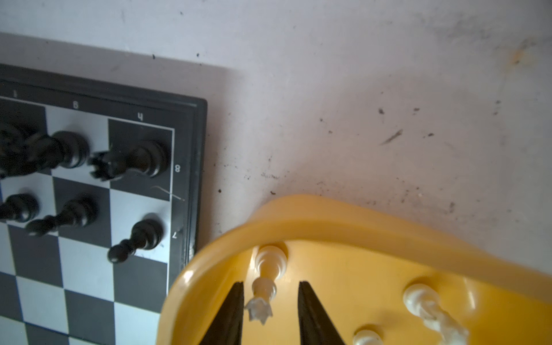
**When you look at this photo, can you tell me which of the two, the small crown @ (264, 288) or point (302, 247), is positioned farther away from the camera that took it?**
point (302, 247)

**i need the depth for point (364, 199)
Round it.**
approx. 11 cm

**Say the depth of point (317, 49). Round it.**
approx. 10 cm

